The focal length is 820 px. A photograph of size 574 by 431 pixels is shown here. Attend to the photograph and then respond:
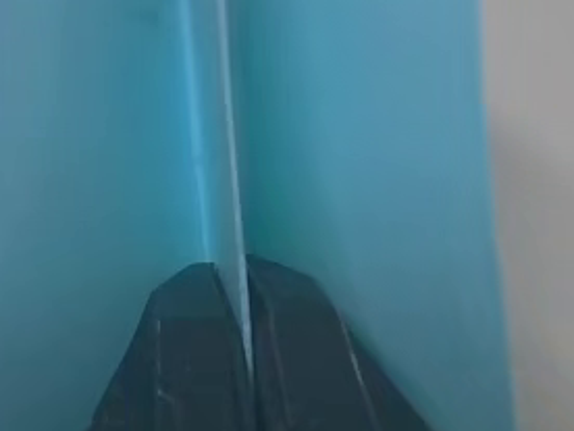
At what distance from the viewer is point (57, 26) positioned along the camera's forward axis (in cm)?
11.5

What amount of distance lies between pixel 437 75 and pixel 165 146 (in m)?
0.04

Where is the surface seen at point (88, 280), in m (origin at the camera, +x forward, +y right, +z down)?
(0.102, -0.025, 0.008)

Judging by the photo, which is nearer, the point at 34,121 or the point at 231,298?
the point at 231,298

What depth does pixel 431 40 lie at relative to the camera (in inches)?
4.71

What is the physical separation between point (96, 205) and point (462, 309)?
4.9 cm

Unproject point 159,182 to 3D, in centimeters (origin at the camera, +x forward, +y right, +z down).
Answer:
(10.4, -1.7, -0.4)

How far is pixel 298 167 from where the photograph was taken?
0.10 m

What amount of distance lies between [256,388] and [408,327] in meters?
0.03

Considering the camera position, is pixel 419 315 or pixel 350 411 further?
pixel 419 315

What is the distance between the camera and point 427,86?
0.393 ft

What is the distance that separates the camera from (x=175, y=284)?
87 millimetres

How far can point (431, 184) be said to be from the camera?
0.386 ft

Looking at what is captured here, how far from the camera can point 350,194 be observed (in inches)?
4.09

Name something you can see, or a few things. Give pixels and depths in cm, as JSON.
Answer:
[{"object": "paper airplane", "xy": [325, 103], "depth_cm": 10.8}]

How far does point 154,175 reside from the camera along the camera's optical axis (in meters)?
0.10

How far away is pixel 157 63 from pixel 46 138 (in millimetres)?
19
